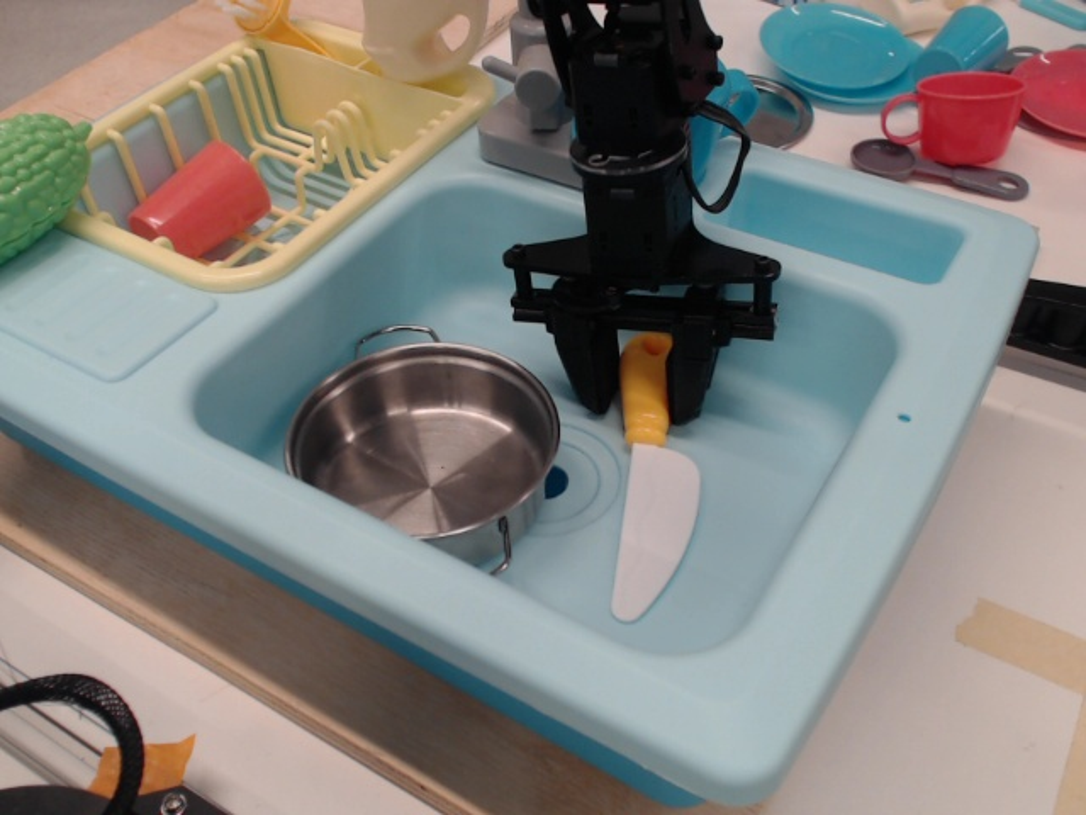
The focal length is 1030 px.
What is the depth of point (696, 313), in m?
0.372
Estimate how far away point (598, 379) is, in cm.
40.8
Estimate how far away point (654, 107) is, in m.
0.329
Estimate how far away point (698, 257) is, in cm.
37.4
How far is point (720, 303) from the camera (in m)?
0.378
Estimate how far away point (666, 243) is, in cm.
35.9
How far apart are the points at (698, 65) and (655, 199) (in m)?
0.045
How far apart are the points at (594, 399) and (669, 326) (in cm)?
4.4
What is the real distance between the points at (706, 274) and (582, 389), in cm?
7.2
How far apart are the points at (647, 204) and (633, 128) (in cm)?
2.8
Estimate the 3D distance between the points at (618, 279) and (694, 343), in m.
0.037
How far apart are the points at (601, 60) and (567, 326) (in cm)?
10.2
